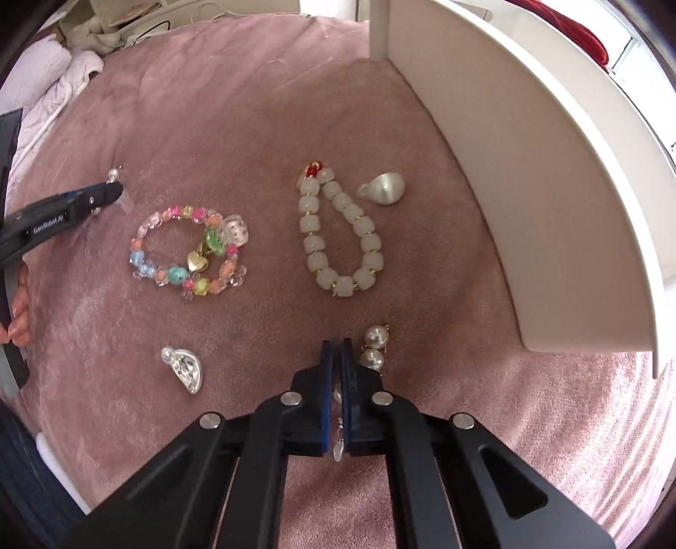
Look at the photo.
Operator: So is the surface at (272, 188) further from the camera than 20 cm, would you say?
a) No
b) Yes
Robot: a) No
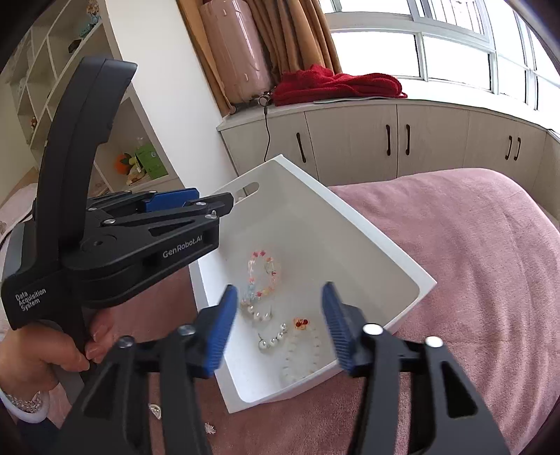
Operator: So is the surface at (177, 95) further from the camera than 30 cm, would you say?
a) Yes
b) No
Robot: a) Yes
